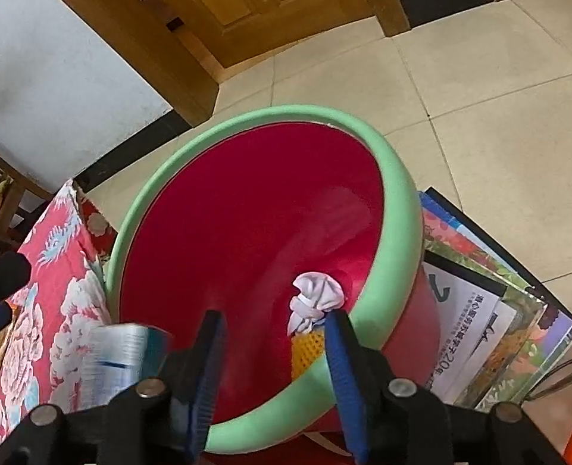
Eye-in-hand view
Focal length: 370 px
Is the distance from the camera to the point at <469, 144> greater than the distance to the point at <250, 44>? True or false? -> False
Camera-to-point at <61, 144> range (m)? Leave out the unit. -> 1.56
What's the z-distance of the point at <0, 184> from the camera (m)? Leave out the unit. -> 1.52
